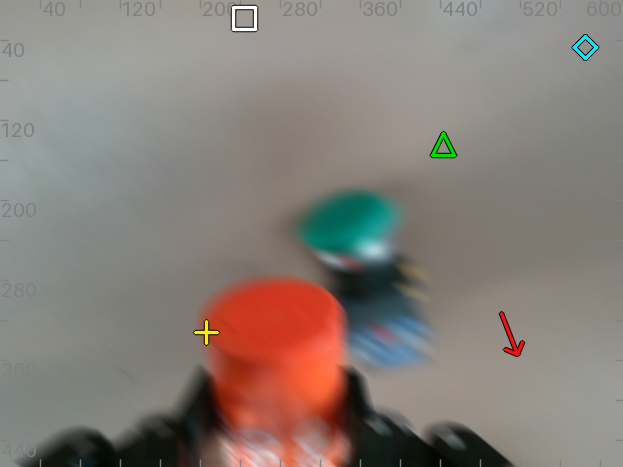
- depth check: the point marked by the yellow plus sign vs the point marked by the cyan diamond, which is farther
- The point marked by the cyan diamond
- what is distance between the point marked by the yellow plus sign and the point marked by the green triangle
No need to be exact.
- 12cm
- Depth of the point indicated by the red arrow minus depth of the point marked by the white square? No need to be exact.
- 7cm
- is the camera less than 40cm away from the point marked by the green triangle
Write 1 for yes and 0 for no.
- 1
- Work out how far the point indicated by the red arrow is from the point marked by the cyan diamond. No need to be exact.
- 15cm
